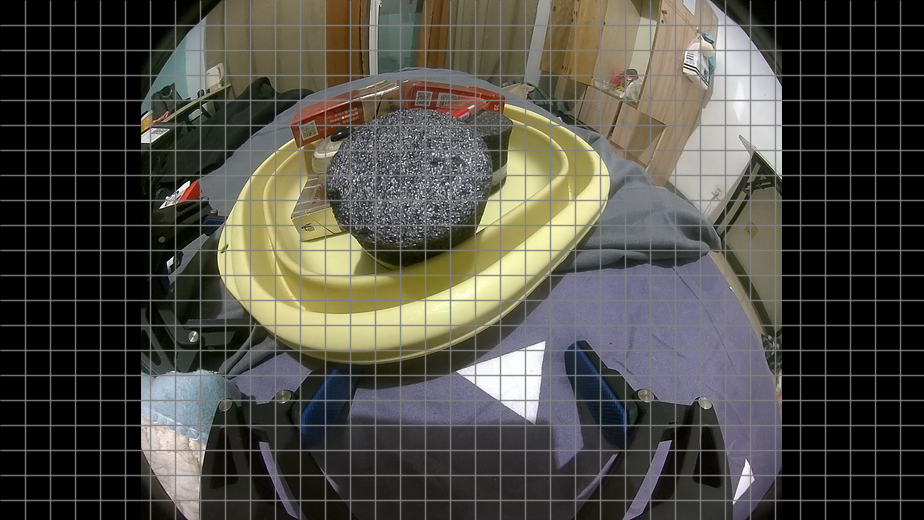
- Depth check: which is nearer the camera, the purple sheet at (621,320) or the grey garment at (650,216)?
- The purple sheet is closest.
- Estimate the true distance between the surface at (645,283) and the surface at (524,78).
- About 195.3 cm, straight-line.
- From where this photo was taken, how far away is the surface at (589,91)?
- Approximately 109.7 cm.
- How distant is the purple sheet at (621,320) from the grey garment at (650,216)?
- They're about 9.4 cm apart.
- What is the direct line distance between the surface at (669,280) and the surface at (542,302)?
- Approximately 9.0 cm.
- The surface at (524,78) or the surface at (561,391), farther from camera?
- The surface at (524,78), by depth.
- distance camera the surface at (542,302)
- Approximately 10.5 cm.
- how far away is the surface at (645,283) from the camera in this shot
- I'd estimate 11.0 cm.
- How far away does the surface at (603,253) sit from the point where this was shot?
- Around 12.1 cm.
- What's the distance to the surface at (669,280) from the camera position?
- 11.0 cm.
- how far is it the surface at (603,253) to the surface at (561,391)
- approx 8.0 cm
